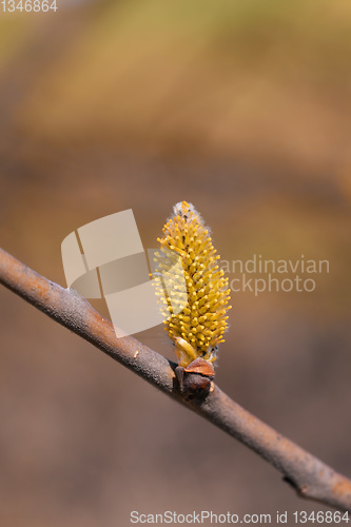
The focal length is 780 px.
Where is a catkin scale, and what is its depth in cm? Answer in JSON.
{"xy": [199, 288], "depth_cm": 16.5}
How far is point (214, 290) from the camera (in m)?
0.165
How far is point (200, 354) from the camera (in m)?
0.169
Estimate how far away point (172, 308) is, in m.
0.165
